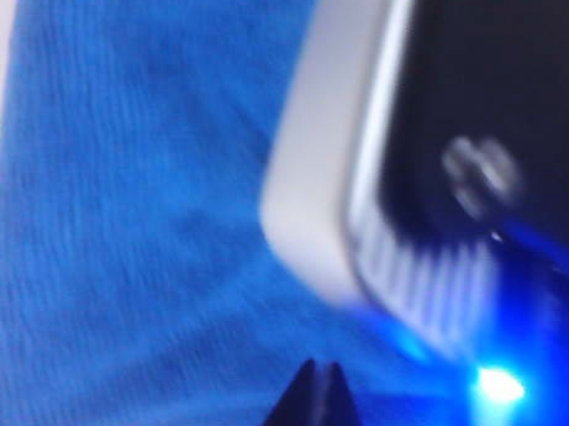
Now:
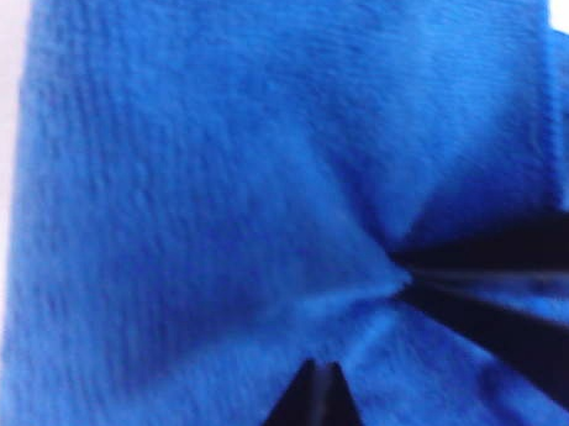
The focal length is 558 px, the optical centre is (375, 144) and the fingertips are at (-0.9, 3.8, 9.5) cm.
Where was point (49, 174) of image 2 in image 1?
[25, 87]
